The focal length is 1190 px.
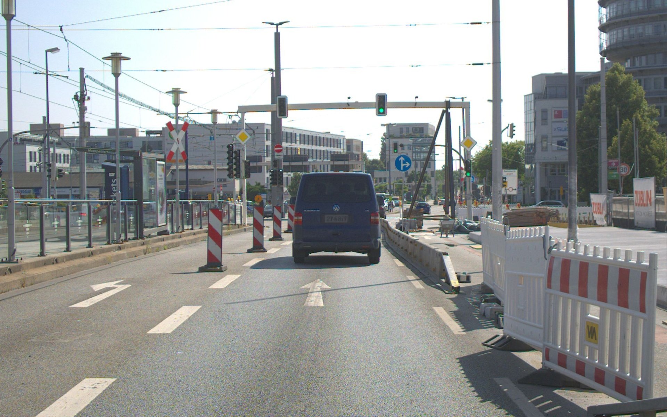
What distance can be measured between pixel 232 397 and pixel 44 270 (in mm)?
11800

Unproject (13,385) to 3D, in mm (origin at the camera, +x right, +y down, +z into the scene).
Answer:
(-2482, 1400, 9279)

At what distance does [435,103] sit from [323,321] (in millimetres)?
43160

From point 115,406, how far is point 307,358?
2819 millimetres

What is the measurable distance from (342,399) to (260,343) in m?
3.30

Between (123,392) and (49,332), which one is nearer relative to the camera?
(123,392)

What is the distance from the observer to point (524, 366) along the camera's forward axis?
1034 centimetres

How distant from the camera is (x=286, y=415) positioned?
8.04m

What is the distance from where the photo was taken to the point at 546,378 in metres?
9.11

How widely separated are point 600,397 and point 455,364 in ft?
5.79

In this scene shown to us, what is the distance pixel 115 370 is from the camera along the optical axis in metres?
9.87

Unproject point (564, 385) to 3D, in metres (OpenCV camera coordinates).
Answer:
(1.77, 1.37, 9.05)

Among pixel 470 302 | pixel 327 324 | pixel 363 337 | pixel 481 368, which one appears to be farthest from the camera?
pixel 470 302

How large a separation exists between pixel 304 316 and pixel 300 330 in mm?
1638

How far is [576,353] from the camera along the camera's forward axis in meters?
8.72

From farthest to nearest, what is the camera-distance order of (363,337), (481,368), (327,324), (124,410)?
(327,324)
(363,337)
(481,368)
(124,410)

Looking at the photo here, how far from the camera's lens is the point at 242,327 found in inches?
522

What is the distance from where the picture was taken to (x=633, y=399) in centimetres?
751

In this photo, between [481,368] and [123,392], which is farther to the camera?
[481,368]

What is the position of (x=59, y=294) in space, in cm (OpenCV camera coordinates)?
(-395, 130, 1731)

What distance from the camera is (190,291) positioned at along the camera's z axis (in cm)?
1786

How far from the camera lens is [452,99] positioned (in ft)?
182

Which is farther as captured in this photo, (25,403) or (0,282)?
(0,282)
